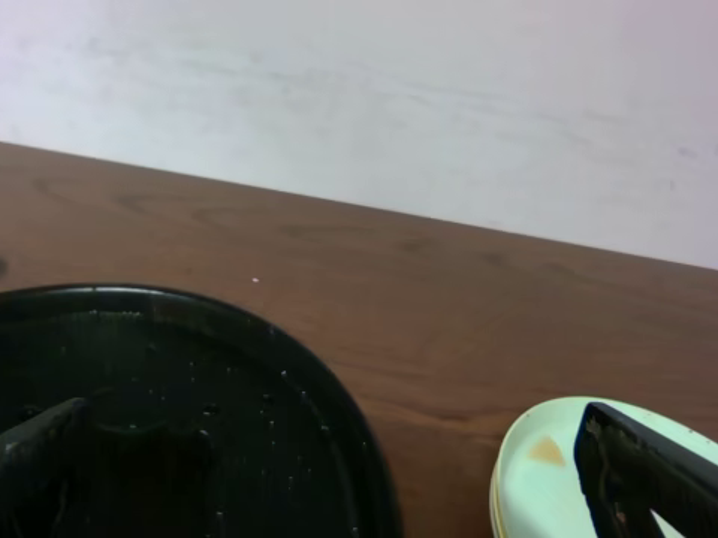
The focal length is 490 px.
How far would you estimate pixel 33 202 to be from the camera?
50.6cm

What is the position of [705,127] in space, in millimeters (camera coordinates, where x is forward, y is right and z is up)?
(540, 372, 152)

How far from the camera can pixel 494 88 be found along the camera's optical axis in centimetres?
54.0

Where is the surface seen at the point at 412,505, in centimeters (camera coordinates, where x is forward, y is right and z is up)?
(26.9, 2.9, -13.1)

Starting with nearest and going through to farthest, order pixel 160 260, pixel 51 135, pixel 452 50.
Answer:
pixel 160 260 < pixel 452 50 < pixel 51 135

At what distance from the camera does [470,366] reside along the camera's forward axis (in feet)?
1.257

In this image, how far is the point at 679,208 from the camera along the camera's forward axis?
58.4cm

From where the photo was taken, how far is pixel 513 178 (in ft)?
1.925

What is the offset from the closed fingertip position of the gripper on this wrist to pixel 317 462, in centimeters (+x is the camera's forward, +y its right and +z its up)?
(18.3, -1.8, -7.7)

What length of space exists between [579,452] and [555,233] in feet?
1.835

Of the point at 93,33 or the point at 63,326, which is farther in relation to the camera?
the point at 93,33

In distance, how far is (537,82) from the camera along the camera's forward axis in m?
0.534

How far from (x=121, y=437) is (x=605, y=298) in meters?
0.463

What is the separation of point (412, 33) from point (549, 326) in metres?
0.333

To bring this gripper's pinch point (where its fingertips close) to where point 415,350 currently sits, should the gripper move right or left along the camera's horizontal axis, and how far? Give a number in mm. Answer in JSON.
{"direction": "right", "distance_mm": 50}

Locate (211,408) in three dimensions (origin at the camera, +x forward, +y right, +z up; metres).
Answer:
(0.300, -0.093, -0.088)

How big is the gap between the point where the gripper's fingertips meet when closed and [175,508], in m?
0.192

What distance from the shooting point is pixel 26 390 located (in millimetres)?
287

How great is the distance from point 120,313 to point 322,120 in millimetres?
331

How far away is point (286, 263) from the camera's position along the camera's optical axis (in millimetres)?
475

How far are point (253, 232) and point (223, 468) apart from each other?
0.299 metres

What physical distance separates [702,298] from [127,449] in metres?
0.582

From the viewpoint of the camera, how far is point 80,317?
346 mm

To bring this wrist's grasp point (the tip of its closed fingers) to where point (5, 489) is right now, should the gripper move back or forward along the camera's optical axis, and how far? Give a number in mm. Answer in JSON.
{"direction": "back", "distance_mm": 27}

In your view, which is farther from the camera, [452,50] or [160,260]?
[452,50]

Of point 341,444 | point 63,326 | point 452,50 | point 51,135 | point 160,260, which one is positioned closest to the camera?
point 341,444

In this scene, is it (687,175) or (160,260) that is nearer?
(160,260)
